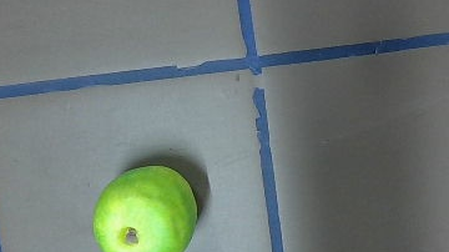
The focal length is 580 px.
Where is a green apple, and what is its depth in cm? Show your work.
Pixel: (146, 211)
Endpoints: (94, 218), (196, 218)
Apparent span = 196 - 94 = 102 px
Physical span ≈ 7.6 cm
Distance from the camera = focal length * physical span / apparent span = 580 * 7.6 / 102 = 43.2 cm
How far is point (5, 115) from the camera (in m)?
0.473
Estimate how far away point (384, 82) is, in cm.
47.9
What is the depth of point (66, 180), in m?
0.485
